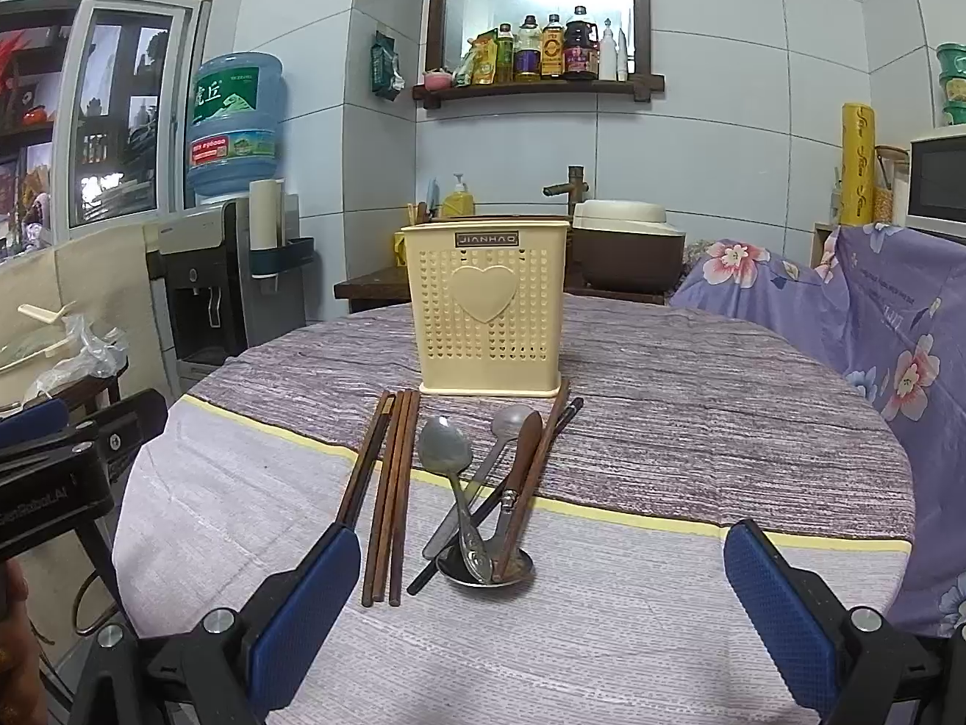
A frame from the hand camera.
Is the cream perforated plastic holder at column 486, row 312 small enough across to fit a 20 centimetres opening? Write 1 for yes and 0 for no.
1
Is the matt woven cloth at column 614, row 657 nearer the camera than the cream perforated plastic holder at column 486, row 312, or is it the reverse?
the matt woven cloth
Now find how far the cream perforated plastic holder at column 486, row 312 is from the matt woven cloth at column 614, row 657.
0.292 metres
